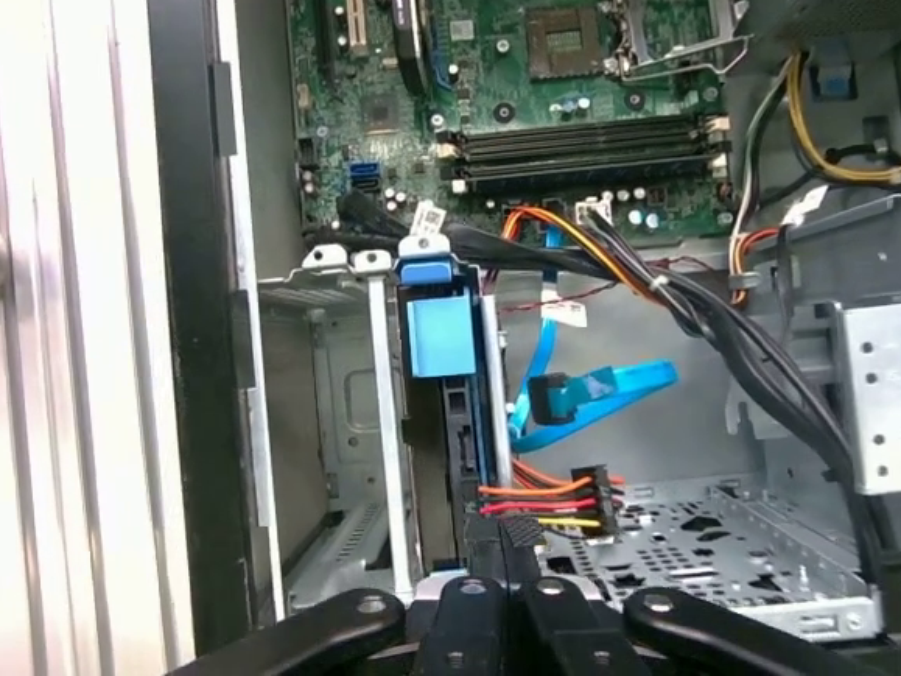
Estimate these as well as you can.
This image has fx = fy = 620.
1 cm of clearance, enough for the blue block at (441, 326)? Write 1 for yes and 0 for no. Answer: 0
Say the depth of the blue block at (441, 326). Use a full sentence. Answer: From the look of it, the blue block at (441, 326) is 20.8 cm from the camera.
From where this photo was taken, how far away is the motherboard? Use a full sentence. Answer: From the lens, the motherboard is about 35.5 cm away.
